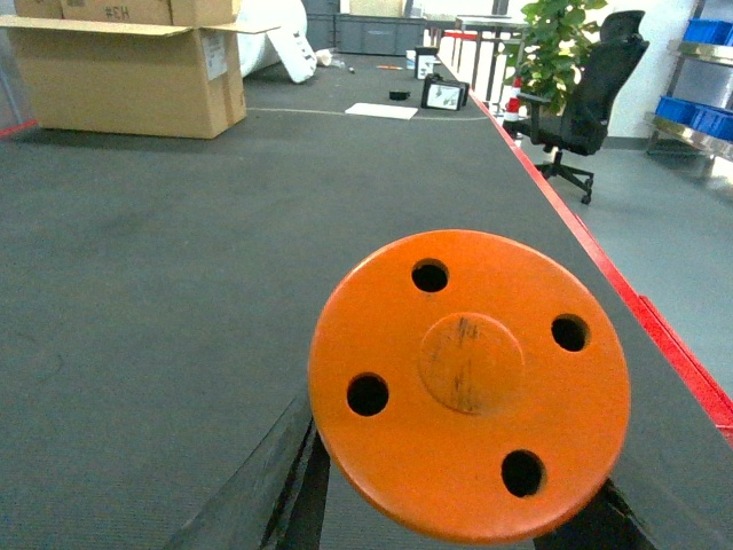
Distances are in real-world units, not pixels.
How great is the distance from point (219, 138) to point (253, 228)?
53.3 cm

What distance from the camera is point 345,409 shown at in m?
0.07

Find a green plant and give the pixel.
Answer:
(550, 41)

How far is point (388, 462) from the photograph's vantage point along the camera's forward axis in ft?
0.22

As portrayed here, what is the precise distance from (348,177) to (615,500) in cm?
94.4

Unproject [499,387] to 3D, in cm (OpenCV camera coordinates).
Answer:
(1.8, 1.5, 6.6)

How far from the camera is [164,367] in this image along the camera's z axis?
0.46 metres

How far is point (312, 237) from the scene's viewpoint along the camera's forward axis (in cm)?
73.0

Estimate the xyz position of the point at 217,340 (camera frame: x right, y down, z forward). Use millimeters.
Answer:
(-173, 60, 503)

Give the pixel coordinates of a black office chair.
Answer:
[583, 92]

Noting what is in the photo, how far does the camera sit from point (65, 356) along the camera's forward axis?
47.1cm

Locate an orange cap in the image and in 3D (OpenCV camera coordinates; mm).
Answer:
[469, 395], at (13, 16, 66)

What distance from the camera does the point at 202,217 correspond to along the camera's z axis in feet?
2.55

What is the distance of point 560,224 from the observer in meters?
0.83

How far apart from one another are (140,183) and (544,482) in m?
0.98

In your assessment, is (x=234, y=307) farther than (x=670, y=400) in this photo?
Yes

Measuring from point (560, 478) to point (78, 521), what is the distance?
1.260 feet

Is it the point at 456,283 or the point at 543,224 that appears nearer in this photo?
the point at 456,283

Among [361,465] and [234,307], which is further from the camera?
[234,307]

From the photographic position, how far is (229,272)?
0.63 meters
